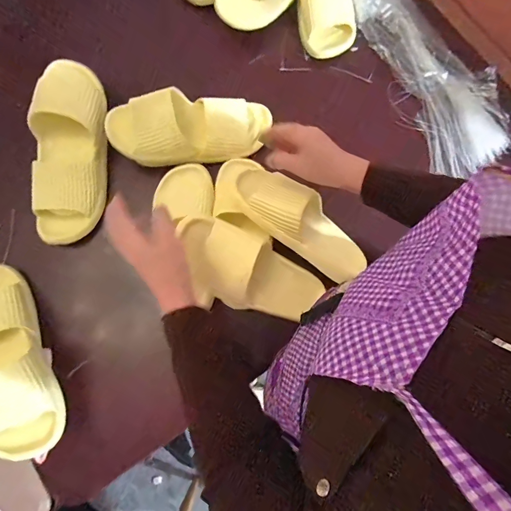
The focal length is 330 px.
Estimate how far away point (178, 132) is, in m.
0.53
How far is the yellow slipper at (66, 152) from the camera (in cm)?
55.1
